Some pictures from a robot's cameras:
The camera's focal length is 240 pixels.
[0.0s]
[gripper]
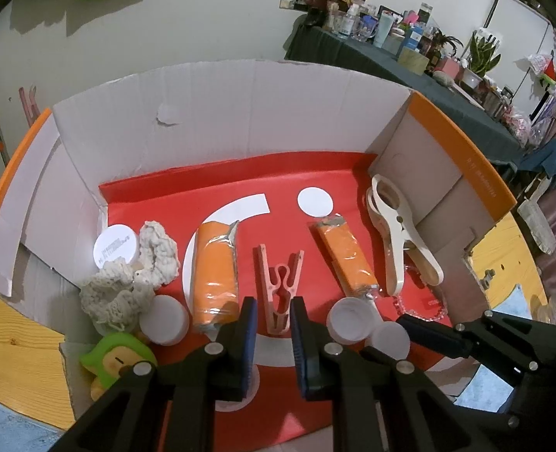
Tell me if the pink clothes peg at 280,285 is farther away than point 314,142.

no

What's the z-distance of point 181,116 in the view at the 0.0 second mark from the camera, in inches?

~5.1 inches

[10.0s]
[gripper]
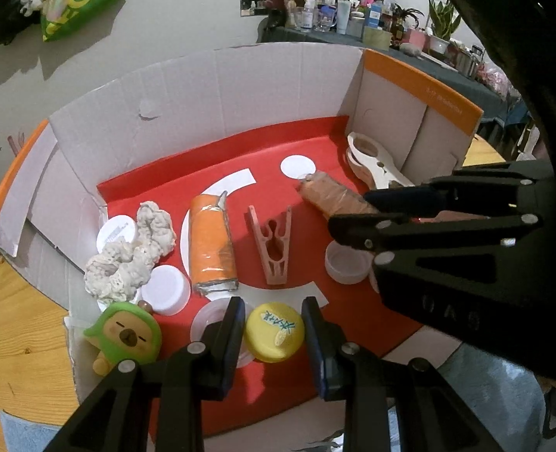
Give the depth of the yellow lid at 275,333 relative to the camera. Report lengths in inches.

~3.7 inches

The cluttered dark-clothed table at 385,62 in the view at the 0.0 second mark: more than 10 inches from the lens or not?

yes

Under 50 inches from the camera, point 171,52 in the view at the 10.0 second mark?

yes

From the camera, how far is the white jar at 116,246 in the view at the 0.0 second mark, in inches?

~5.2 inches

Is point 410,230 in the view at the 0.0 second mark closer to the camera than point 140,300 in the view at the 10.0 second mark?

no

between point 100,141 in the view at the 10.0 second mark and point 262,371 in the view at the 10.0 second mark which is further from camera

point 100,141 in the view at the 10.0 second mark

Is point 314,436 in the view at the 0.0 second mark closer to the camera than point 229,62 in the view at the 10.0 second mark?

yes

